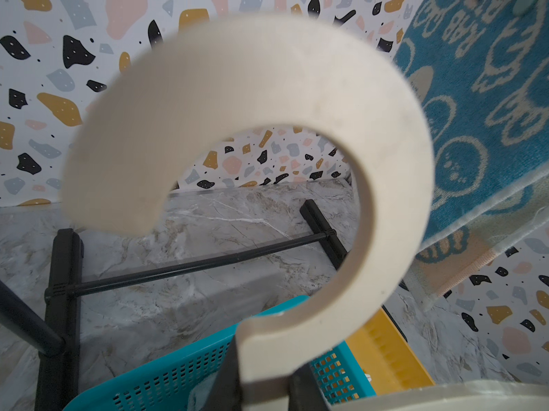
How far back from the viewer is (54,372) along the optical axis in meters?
0.27

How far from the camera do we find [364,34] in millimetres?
552

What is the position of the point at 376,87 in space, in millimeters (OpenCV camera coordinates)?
(19, -20, 44)

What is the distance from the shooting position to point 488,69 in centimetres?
21.1

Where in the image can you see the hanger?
[257,106]

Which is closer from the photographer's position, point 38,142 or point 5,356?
point 5,356

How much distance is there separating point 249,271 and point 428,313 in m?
0.45

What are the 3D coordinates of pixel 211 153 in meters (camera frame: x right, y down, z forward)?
(-0.152, -0.115, 0.546)

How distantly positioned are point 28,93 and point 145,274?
0.31 m

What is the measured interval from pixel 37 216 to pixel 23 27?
1.014ft

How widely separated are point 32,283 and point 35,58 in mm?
317

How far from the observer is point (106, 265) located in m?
0.41

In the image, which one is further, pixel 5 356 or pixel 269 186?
pixel 269 186

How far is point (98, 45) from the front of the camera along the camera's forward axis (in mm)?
329

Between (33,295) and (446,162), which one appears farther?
(33,295)

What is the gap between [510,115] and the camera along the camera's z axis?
19.2cm

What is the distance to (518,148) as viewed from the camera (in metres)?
0.18

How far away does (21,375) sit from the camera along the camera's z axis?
0.909ft
